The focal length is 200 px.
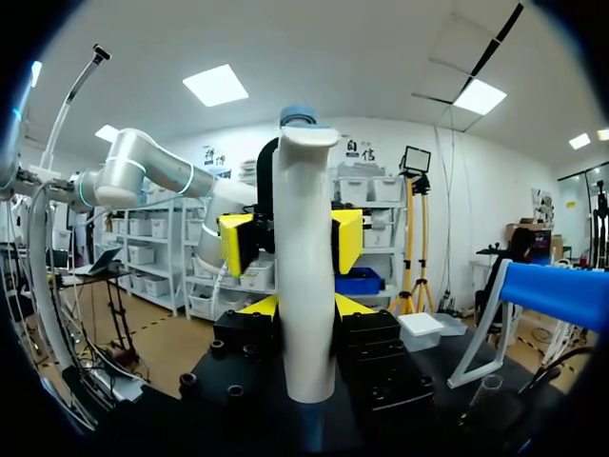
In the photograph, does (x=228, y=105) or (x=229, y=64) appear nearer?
(x=229, y=64)

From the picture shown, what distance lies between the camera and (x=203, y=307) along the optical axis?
72.51 inches

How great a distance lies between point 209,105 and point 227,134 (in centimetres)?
65.3

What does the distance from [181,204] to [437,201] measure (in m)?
3.253

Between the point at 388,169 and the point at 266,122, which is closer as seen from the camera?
the point at 388,169

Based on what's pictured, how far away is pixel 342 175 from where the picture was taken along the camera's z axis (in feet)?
7.627

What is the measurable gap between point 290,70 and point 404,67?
112.7 cm

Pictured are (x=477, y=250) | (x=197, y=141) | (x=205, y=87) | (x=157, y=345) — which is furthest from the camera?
(x=197, y=141)

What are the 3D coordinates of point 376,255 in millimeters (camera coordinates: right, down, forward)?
(800, 393, 2259)

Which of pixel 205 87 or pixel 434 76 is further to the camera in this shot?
pixel 205 87

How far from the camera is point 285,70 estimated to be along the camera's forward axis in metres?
1.569

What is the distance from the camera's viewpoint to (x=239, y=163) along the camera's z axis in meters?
2.510

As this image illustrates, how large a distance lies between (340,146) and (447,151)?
1581 millimetres

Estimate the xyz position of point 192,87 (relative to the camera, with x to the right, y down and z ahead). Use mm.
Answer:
(-1259, -1468, 1540)

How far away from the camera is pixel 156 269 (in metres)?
2.045

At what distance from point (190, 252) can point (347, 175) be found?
2.272m

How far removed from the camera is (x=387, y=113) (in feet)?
7.282

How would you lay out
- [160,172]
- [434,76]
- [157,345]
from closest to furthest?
[160,172] < [157,345] < [434,76]

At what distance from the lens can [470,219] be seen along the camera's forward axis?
211.4 cm

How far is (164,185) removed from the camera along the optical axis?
1.499 feet

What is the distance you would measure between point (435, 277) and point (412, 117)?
83.74 inches

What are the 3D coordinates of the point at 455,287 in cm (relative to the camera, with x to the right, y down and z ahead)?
(197.0, 86.9, 206.5)

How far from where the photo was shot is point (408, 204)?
160.7cm
